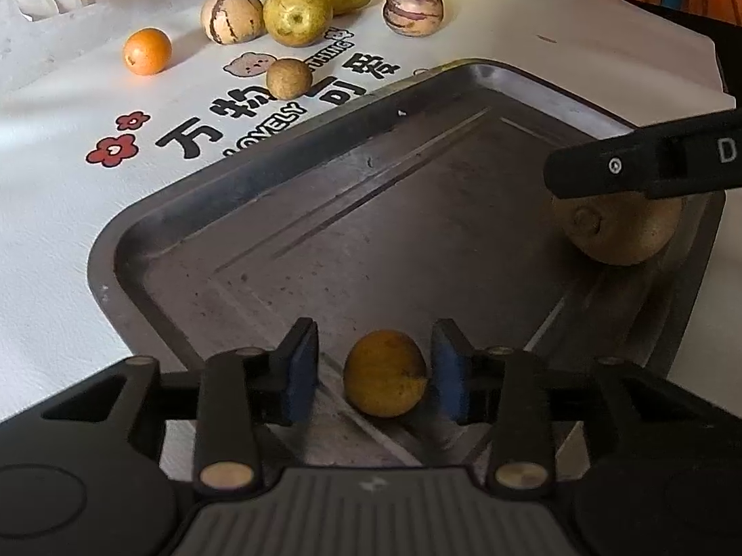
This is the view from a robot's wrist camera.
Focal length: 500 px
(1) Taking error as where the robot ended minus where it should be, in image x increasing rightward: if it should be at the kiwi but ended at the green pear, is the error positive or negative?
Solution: Negative.
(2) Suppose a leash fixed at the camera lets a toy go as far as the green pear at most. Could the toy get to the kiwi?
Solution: Yes.
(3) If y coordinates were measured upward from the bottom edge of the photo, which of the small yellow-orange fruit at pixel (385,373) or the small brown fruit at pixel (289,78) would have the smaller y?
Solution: The small yellow-orange fruit.
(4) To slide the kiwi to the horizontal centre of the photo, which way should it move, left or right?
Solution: Left.
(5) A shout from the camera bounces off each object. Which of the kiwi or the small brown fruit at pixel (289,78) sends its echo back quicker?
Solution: The kiwi.
